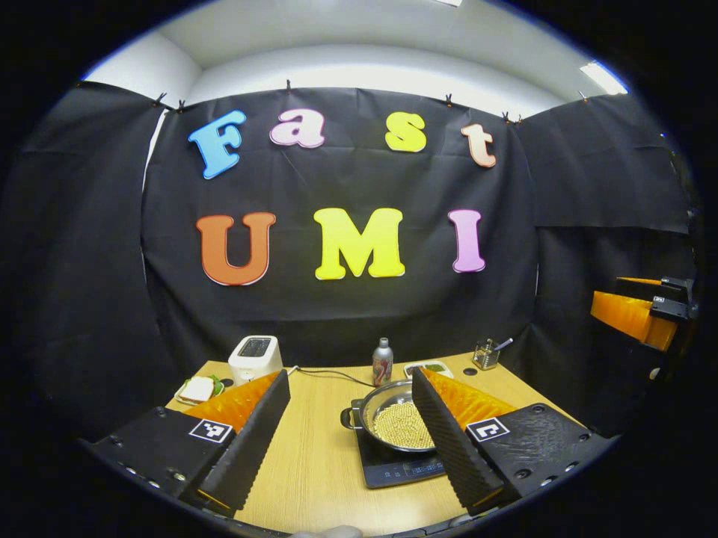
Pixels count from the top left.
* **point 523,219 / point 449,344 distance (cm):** 72
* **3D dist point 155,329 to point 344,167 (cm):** 107
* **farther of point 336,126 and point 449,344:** point 449,344
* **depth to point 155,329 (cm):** 69
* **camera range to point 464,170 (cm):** 90
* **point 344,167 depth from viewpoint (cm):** 84
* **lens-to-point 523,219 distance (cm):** 87
